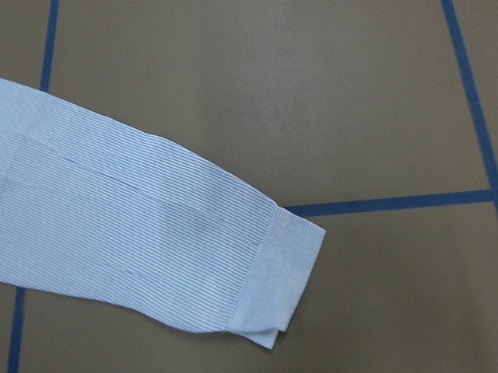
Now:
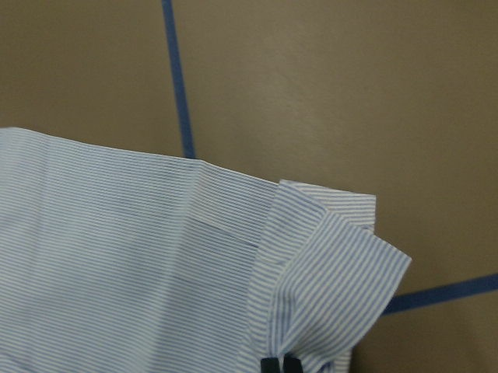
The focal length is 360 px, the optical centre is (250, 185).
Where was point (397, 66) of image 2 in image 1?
[218, 37]
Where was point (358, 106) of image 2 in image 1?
[176, 67]
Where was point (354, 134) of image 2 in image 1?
[166, 89]
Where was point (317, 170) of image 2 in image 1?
[129, 115]
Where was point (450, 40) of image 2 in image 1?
[267, 20]
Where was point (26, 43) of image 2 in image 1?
out of view
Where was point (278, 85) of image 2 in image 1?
[122, 40]
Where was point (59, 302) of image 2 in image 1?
out of view
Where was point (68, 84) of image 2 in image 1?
out of view
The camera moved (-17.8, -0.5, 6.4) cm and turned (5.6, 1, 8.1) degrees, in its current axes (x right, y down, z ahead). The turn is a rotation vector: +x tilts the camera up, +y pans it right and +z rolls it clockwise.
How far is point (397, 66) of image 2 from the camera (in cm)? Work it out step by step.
In image 1: (218, 37)
Lens distortion: small
With the camera's turn undone = (218, 37) rotated by (-5.6, -1, -8.1) degrees = (195, 82)
Parallax in x = 195 − 397 = -202 px
Pixels from centre = 195 − 250 = -55 px
Depth = (focal length × move right − pixels from centre × move ahead) / parallax = (360 × (-17.8) − (-55) × 6.4) / (-202) = (-6408 − (-352)) / (-202) = -6056 / (-202) = 30.0 cm
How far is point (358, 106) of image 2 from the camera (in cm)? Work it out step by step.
In image 1: (176, 67)
Lens distortion: small
With the camera's turn undone = (176, 67) rotated by (-5.6, -1, -8.1) degrees = (158, 116)
Parallax in x = 158 − 358 = -200 px
Pixels from centre = 158 − 250 = -92 px
Depth = (focal length × move right − pixels from centre × move ahead) / parallax = (360 × (-17.8) − (-92) × 6.4) / (-200) = (-6408 − (-588.8)) / (-200) = -5819.2 / (-200) = 29.1 cm
